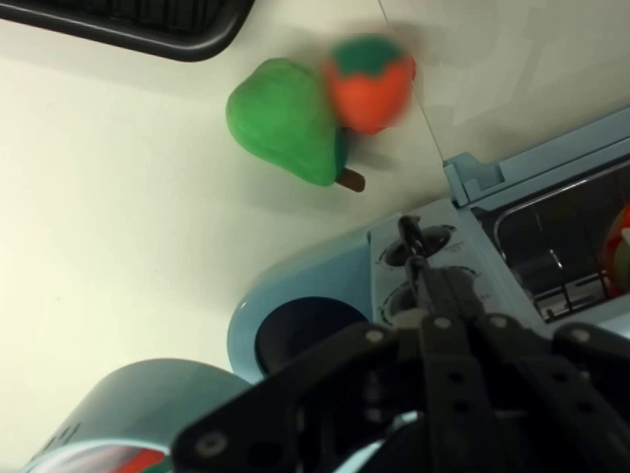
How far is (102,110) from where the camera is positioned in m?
0.345

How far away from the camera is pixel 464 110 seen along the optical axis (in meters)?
0.317

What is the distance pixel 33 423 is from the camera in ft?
1.482

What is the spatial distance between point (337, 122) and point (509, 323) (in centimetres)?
19.3

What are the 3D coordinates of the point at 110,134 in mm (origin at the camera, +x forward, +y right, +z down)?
(350, -140, -70)

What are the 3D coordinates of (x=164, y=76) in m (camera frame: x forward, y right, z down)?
(0.332, -0.099, -0.106)

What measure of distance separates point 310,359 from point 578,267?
27.9 cm

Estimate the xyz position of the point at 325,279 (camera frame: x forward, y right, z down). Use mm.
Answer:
(358, 8, 32)

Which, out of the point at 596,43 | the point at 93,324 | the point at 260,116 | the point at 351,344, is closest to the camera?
the point at 351,344

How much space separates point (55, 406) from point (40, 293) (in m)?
0.110

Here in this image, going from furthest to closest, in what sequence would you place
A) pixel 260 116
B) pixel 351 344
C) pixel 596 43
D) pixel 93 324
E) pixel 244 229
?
pixel 93 324 → pixel 244 229 → pixel 596 43 → pixel 260 116 → pixel 351 344

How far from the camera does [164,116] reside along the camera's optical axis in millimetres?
341

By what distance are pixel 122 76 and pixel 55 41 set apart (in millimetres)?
46

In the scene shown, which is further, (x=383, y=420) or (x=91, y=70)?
(x=91, y=70)

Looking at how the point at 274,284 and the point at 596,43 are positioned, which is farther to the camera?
the point at 274,284

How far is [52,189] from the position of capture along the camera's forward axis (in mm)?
370

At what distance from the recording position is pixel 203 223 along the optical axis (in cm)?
36.6

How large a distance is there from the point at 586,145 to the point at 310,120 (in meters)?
0.179

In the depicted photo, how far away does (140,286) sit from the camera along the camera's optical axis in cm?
39.1

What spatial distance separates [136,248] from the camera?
1.247ft

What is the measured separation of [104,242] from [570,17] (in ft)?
1.161

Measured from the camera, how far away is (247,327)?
379 mm

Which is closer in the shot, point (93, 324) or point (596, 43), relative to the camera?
point (596, 43)
